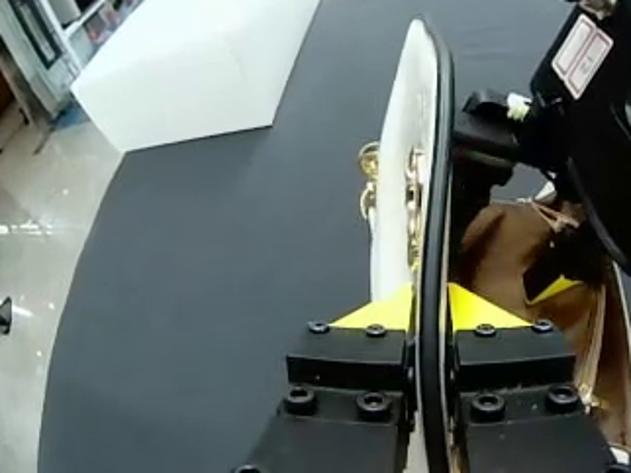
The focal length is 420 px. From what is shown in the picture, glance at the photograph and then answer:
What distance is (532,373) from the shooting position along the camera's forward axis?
0.245ft

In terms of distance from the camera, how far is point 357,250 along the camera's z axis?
1.267 ft

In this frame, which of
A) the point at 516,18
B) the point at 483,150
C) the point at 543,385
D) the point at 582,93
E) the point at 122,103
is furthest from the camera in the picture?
the point at 122,103

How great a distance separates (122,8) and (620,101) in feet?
12.904

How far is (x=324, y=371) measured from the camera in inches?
3.41

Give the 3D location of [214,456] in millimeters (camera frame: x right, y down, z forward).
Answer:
(-101, 197, 328)

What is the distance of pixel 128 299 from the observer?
46.2 centimetres

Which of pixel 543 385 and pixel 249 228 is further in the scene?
pixel 249 228

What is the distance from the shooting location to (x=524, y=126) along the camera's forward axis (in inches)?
5.69

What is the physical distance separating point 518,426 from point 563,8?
0.635 meters

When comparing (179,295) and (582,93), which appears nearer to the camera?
(582,93)

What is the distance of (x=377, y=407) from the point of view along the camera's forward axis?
7.7 centimetres

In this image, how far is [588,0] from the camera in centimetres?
9.5

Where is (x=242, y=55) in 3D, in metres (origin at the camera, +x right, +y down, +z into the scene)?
(-0.098, -0.210, 0.467)

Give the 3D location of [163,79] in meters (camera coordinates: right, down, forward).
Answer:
(-0.212, -0.191, 0.502)

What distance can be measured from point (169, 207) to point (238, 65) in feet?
0.653

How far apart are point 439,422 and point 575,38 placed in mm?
137

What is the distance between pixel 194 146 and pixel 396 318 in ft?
1.736

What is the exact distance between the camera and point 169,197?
532 mm

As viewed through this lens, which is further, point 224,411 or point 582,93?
point 224,411

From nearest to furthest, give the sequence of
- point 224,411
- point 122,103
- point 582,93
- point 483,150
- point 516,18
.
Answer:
point 582,93 < point 483,150 < point 224,411 < point 516,18 < point 122,103

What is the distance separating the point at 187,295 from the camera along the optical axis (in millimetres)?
433

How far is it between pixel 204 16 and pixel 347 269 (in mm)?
369
